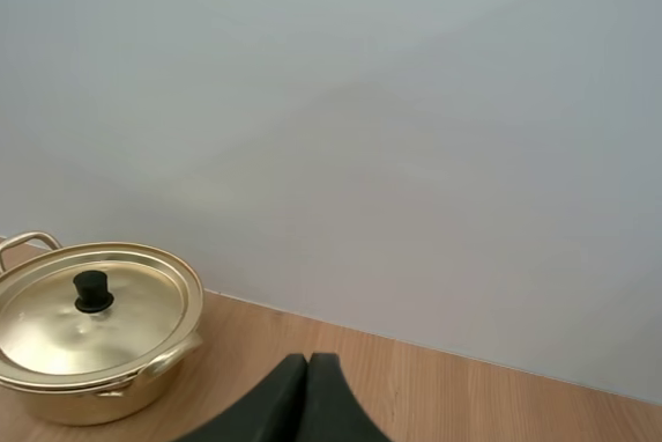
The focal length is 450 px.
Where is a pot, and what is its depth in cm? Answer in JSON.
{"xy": [91, 339], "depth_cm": 33.3}
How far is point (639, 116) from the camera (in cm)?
33.3
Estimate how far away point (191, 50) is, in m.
0.362
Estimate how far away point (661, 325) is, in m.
0.429
